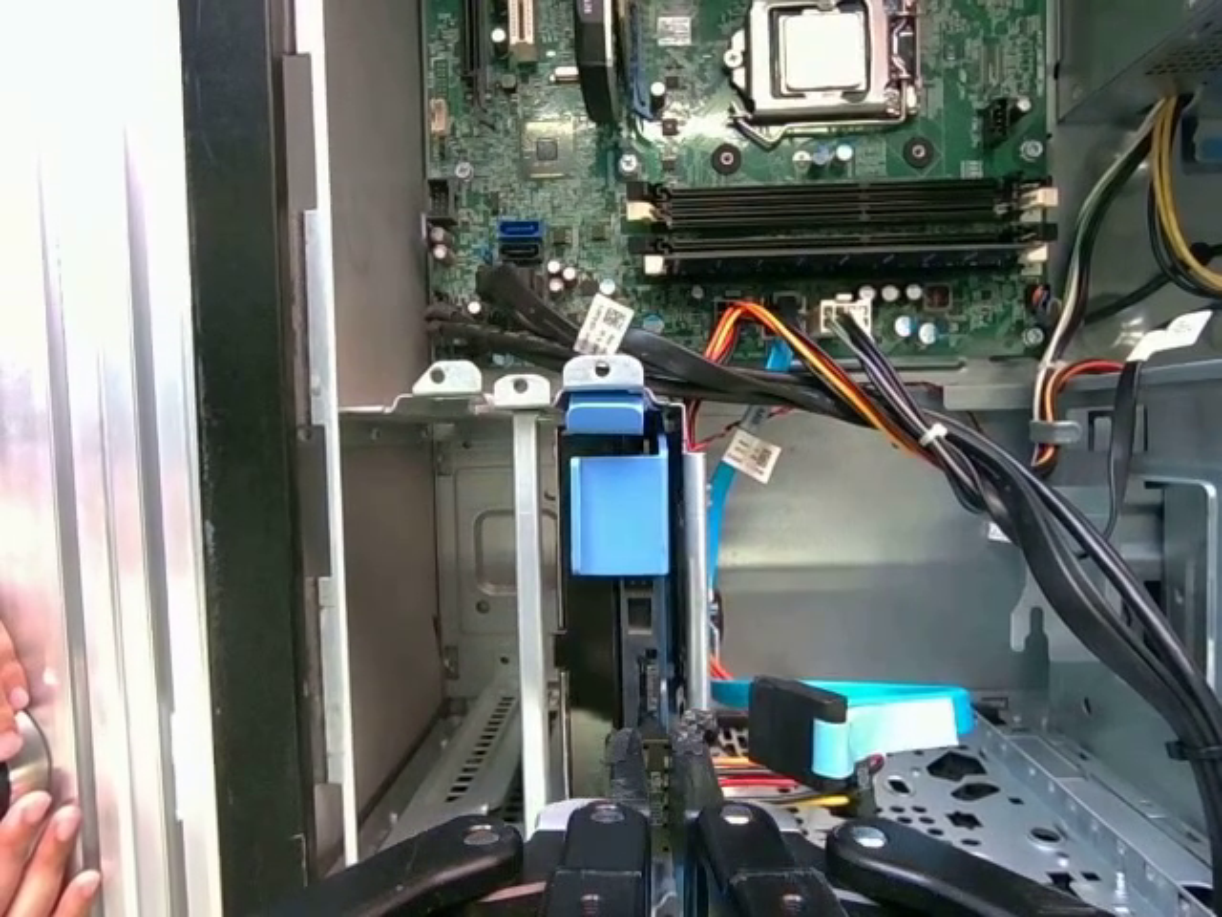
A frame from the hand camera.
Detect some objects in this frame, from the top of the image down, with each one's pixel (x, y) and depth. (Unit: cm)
- green motherboard: [512, 132], 30.1 cm
- black cable bundle: [1091, 232], 28.9 cm

